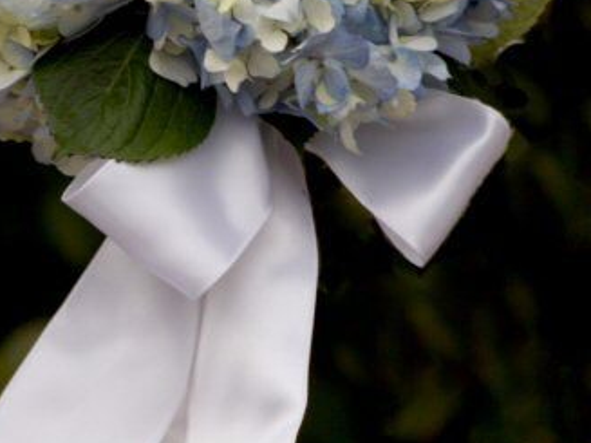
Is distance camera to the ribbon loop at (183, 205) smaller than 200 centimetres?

Yep

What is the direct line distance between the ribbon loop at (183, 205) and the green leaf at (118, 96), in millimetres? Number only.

57

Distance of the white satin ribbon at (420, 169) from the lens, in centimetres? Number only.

123.8

